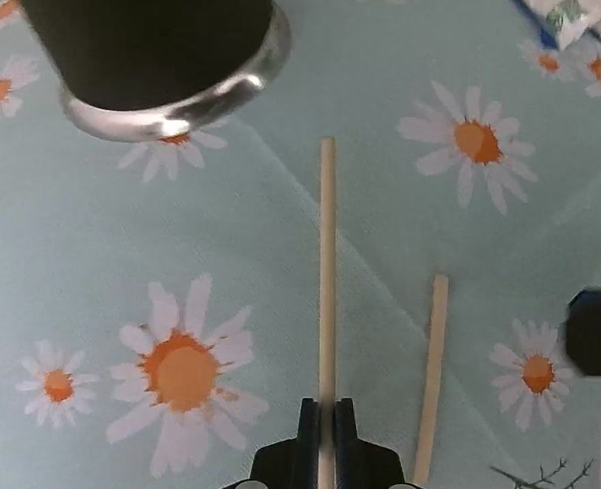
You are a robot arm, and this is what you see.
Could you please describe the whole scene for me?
A black gripper reaches in from the bottom edge, with a thin, pale wooden stick between its fingers and a second similar stick lying to the right. They are over a pale blue-green cloth printed with white and orange flowers. A dark object with a shiny silver rim is at the top left, and parts of other items show at the right edge and top right corner.

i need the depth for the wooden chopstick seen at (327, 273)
14.4 cm

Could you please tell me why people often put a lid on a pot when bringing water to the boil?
A lid keeps heat in, so the water boils sooner.

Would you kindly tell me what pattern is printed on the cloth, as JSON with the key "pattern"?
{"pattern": "daisies"}

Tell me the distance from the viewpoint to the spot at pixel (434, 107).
18.1 cm

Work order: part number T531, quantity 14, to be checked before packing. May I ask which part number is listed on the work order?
T531

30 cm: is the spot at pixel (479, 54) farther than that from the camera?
no

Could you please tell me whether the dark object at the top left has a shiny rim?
Yes, it does.

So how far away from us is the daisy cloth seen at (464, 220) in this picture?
16.1 cm

